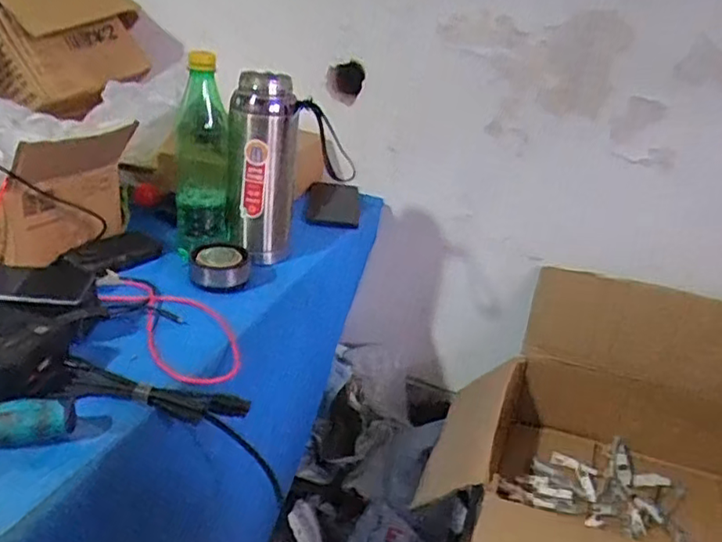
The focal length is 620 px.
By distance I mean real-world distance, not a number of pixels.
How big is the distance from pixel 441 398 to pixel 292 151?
0.606m

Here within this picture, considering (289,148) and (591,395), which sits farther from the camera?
(591,395)

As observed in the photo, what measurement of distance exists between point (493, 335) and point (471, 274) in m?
0.127

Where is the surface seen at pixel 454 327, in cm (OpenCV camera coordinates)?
(16.5, 10.0, 110.2)

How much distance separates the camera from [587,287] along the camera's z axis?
3.064ft

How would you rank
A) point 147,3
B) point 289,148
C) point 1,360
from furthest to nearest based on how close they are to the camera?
point 147,3
point 289,148
point 1,360

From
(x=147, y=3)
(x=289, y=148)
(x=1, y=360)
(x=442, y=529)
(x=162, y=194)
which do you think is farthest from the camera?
(x=147, y=3)

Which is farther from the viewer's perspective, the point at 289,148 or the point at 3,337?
the point at 289,148

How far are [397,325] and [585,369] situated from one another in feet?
1.059

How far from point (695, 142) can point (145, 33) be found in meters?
0.877

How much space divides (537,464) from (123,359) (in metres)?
0.662

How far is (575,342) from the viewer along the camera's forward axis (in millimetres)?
961

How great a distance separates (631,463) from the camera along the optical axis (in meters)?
0.961

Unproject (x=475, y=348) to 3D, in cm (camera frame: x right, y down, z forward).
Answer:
(20.4, 13.7, 110.8)

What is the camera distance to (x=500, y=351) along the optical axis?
1097mm

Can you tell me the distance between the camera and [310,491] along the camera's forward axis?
105.5 cm

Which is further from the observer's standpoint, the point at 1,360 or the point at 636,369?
the point at 636,369

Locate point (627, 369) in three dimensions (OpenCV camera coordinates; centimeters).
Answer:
(40.3, 14.8, 94.1)

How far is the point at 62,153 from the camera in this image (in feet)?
2.143

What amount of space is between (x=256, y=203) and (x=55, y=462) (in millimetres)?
368

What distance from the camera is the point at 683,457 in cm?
96.7

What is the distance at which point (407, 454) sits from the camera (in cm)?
108.4

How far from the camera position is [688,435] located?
3.137 ft
